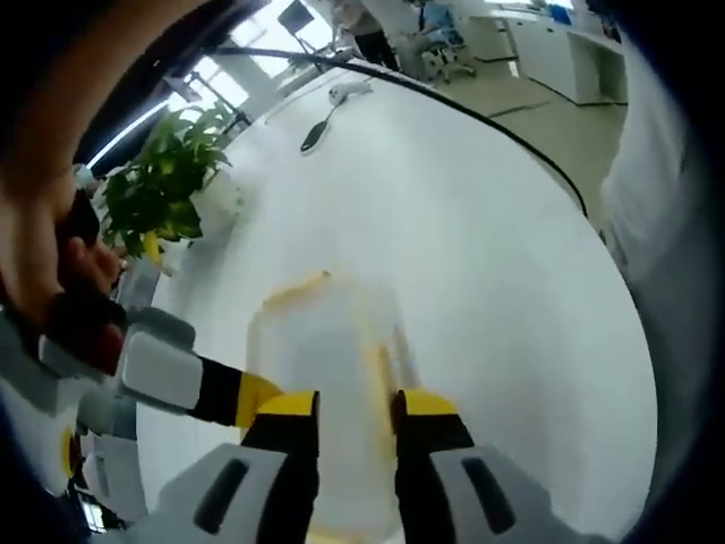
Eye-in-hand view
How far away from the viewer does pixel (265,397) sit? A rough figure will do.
Pixel (265,397) appears at a camera distance of 0.09m.
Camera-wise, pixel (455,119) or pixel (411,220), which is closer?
The nearer to the camera, of pixel (455,119) and pixel (411,220), is pixel (411,220).
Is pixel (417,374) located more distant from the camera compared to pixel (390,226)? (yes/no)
no
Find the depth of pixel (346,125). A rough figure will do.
Measured from the camera, pixel (346,125) is 0.43m away.
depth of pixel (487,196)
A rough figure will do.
The depth of pixel (487,196) is 0.20m.
